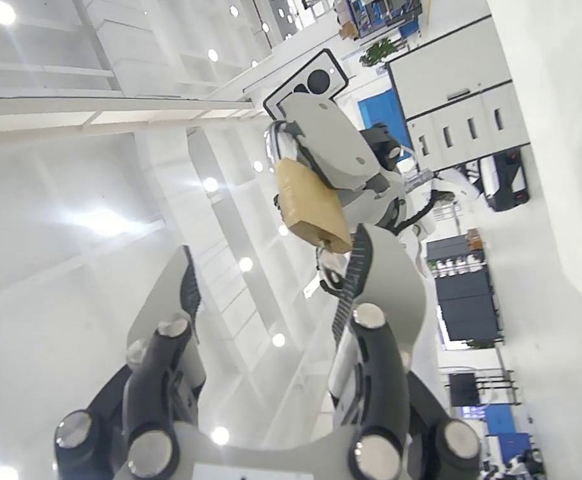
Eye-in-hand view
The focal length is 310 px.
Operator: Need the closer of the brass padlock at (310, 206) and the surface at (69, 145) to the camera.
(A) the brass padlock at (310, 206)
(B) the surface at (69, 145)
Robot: A
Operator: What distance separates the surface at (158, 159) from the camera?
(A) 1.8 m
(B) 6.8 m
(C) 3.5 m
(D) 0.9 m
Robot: C
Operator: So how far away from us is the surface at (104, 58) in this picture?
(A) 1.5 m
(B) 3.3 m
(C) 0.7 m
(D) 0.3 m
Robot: B
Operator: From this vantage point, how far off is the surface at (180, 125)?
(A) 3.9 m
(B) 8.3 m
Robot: A
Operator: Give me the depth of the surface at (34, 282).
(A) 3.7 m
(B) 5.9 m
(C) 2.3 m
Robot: C
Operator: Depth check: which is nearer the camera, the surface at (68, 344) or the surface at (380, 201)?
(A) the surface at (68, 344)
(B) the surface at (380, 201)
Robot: B
